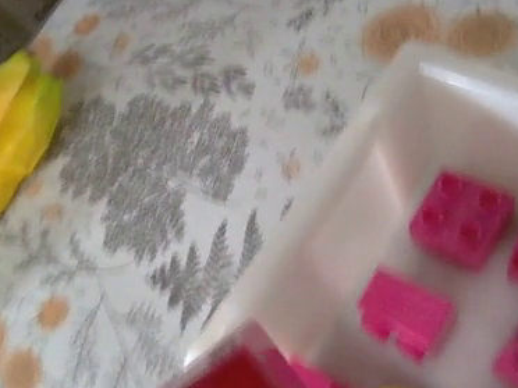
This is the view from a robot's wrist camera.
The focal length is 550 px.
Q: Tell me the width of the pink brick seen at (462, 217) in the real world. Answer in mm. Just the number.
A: 34
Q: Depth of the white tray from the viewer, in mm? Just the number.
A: 196
